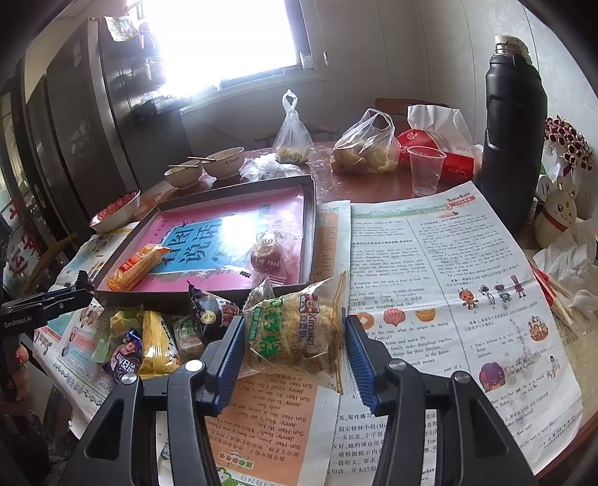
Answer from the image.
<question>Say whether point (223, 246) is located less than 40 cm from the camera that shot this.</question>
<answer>Yes</answer>
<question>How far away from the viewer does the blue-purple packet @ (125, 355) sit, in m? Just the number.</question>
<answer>0.157</answer>
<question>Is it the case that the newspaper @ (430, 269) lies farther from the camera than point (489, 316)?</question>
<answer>Yes</answer>
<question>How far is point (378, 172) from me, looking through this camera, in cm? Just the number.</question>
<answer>41.2</answer>
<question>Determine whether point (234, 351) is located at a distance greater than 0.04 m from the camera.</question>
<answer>Yes</answer>
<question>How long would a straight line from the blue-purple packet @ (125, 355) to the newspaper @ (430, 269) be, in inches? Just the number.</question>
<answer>12.4</answer>
